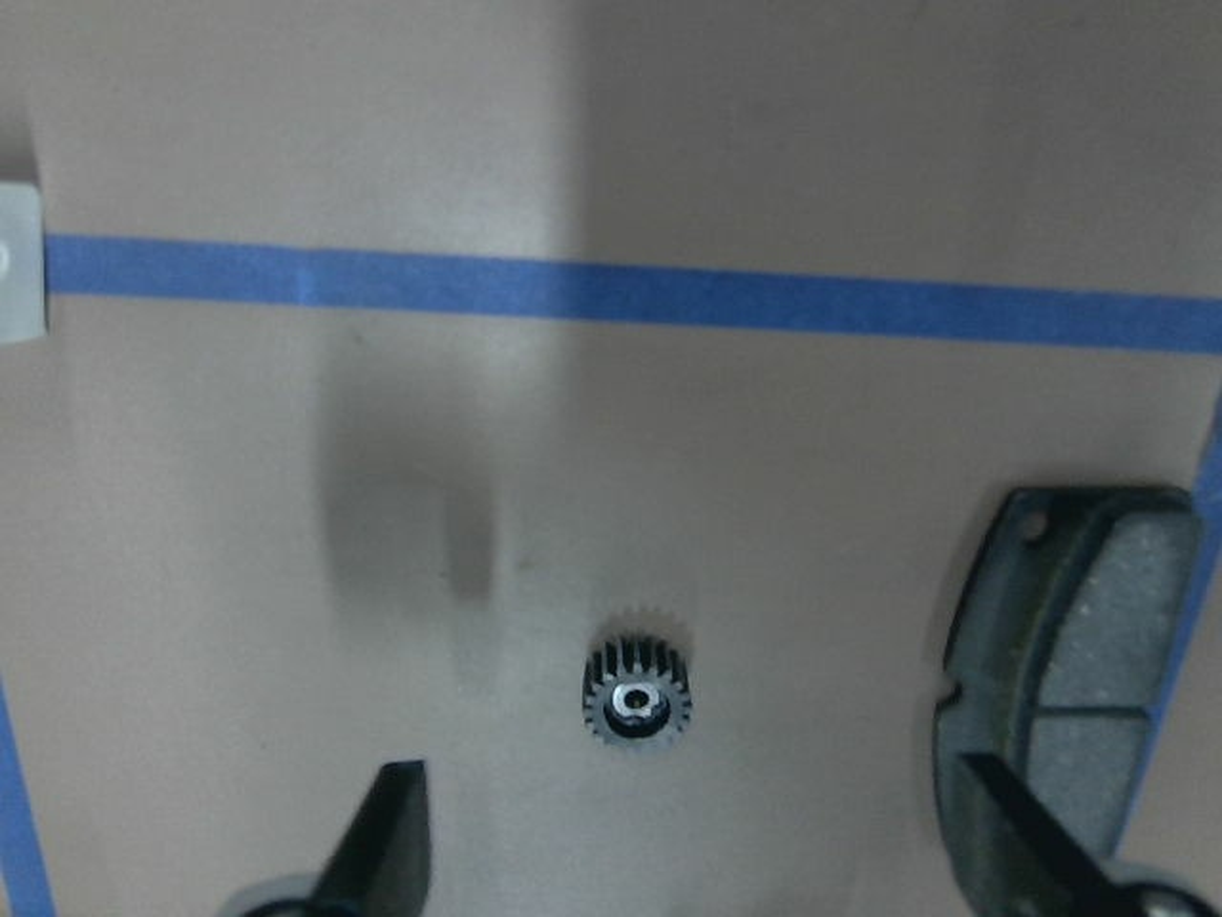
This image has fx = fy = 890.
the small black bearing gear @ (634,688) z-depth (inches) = 6.9
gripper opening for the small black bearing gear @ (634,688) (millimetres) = 21
